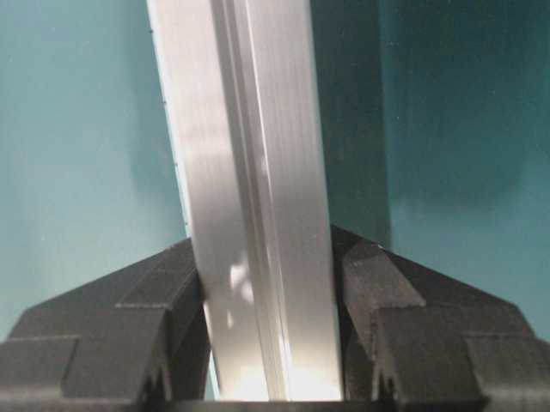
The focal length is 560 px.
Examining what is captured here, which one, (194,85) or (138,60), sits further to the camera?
(138,60)

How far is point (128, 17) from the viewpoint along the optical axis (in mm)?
154

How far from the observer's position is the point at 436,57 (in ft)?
0.516

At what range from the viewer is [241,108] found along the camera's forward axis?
10.8 centimetres

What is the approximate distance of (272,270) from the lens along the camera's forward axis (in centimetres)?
11.8

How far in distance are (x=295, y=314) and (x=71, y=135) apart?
93 mm

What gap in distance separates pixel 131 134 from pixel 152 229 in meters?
0.031

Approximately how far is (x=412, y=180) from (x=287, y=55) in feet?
0.262

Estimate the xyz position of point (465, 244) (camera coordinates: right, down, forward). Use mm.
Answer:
(62, 10, 178)

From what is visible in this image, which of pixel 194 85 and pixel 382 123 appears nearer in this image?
pixel 194 85

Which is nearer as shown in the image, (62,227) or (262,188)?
(262,188)

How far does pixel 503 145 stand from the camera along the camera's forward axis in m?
0.166

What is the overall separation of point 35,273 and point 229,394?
0.305ft

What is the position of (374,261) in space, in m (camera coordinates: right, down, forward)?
(0.021, 0.010, 0.113)

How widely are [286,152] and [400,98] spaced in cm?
6.6

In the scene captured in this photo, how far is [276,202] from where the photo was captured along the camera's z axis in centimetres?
11.2

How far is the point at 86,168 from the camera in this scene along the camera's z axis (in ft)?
0.561

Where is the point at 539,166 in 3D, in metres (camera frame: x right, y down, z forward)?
(0.081, -0.014, 0.168)

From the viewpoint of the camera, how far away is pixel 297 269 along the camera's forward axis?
115 millimetres

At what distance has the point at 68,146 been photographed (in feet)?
0.553
